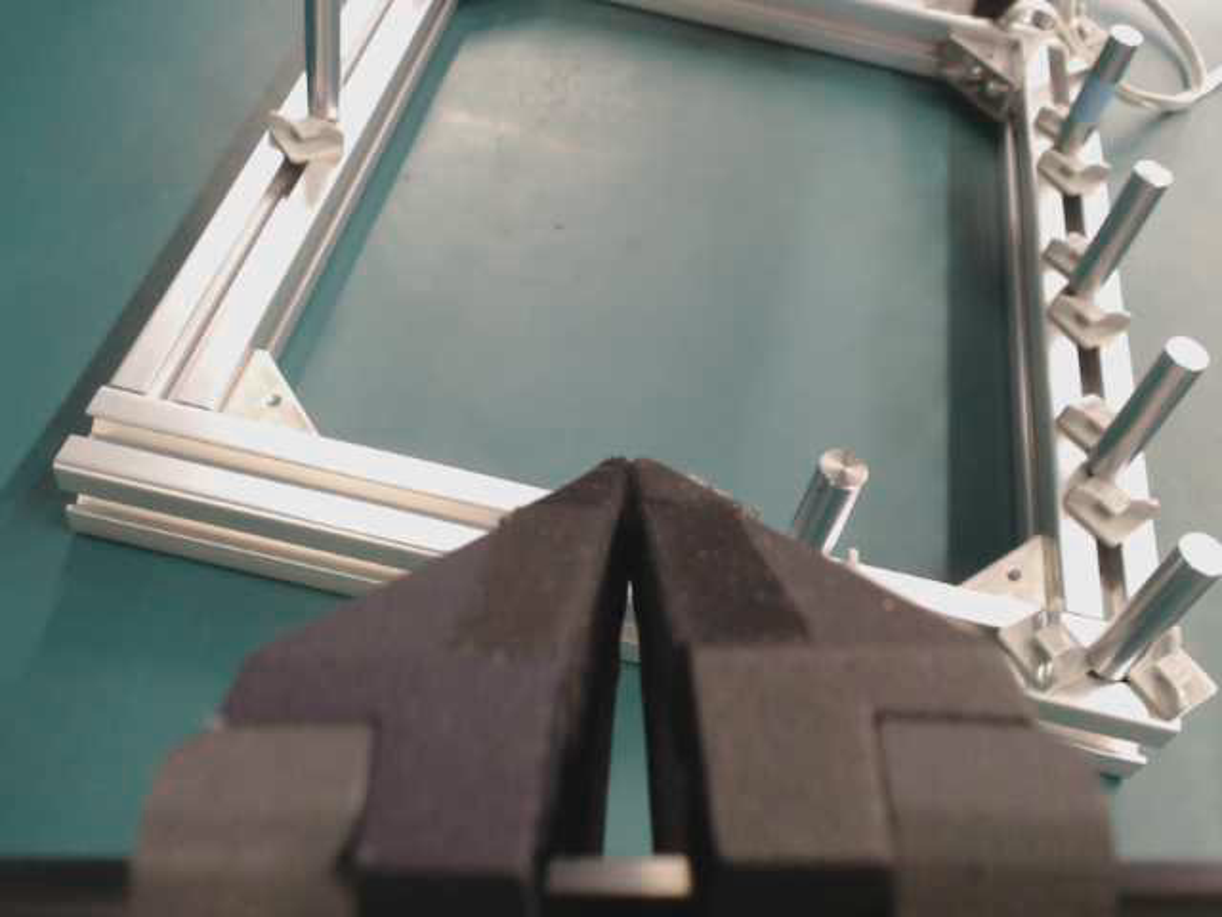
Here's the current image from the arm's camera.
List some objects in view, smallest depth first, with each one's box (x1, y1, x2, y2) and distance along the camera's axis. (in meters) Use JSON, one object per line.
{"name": "silver metal rod", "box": [1088, 533, 1222, 680], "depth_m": 0.280}
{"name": "silver metal rod", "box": [792, 449, 869, 552], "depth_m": 0.282}
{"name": "silver metal rod", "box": [1086, 336, 1209, 478], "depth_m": 0.327}
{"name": "silver aluminum frame", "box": [55, 0, 1180, 774], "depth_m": 0.327}
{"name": "silver metal rod", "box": [1069, 160, 1174, 298], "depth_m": 0.382}
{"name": "silver metal rod", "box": [304, 0, 342, 122], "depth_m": 0.404}
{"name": "silver metal rod", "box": [1056, 25, 1144, 157], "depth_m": 0.436}

